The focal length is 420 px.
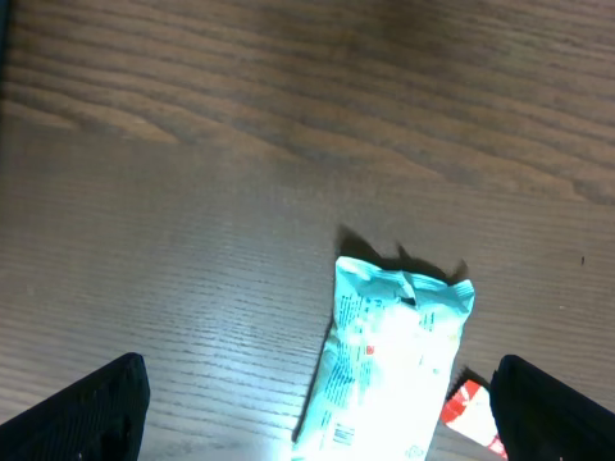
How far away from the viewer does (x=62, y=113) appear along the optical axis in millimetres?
250

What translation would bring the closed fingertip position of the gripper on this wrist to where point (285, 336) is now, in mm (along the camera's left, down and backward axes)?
(15, 32, -164)

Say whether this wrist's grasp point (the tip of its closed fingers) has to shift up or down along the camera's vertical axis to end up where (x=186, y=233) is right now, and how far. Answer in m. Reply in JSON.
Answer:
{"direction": "up", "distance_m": 0.032}

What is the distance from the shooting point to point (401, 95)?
0.810 feet

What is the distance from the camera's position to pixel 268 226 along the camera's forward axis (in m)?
0.25

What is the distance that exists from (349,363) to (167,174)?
0.15m

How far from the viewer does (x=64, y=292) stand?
25.8 cm

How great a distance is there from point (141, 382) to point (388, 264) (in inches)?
7.10

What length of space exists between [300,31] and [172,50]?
0.08 meters

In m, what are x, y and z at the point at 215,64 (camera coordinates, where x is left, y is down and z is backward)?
(0.054, -0.098, -0.247)

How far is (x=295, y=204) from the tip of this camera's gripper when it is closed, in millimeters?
165

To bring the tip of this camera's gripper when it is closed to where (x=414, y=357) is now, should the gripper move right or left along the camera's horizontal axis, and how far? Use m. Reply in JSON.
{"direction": "right", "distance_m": 0.060}

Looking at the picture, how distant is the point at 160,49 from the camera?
0.25 meters

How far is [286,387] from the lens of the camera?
0.26 meters

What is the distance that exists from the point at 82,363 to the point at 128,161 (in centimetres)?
12.9

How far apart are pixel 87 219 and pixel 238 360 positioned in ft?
0.41

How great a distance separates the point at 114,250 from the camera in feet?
0.84

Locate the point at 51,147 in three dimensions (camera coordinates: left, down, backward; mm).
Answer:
(153, -50, -251)

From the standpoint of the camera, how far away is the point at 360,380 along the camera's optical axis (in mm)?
236

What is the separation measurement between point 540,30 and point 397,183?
0.12m

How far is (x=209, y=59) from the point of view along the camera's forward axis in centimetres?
24.6

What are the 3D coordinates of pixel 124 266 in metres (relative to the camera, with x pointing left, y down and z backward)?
(0.112, 0.022, -0.257)
